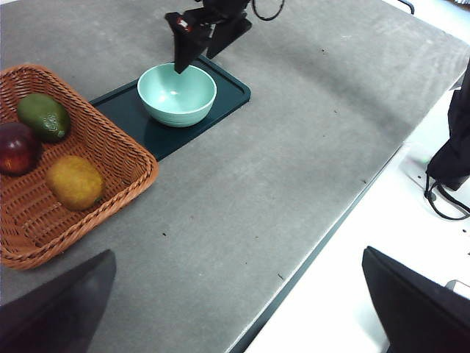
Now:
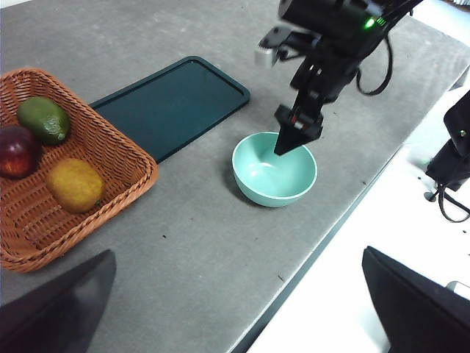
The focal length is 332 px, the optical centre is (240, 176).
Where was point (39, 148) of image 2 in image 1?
[38, 145]
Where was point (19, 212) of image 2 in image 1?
[19, 209]
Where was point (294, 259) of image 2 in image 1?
[294, 257]
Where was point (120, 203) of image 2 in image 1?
[119, 201]
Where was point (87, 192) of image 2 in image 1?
[87, 189]
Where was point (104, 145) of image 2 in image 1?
[104, 143]
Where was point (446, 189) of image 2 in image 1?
[445, 188]
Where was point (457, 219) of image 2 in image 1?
[456, 217]
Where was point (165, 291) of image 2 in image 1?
[165, 289]
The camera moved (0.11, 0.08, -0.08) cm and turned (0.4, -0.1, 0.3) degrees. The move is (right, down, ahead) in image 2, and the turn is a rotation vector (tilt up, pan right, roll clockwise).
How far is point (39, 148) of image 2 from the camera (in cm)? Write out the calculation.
Match in image 1: (38, 145)
Lens distortion: small
Corrected for the turn = (38, 145) rotated by (-0.4, 0.1, -0.3) degrees = (39, 148)
Shift in x = 39 - 39 = 0 px, too small to triangulate
Estimated depth ≈ 44.3 cm
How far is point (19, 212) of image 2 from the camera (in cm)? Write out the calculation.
Match in image 1: (19, 209)
Lens distortion: small
Corrected for the turn = (19, 209) rotated by (-0.4, 0.1, -0.3) degrees = (20, 212)
Shift in x = 20 - 19 = 1 px, too small to triangulate
Estimated depth ≈ 41.7 cm
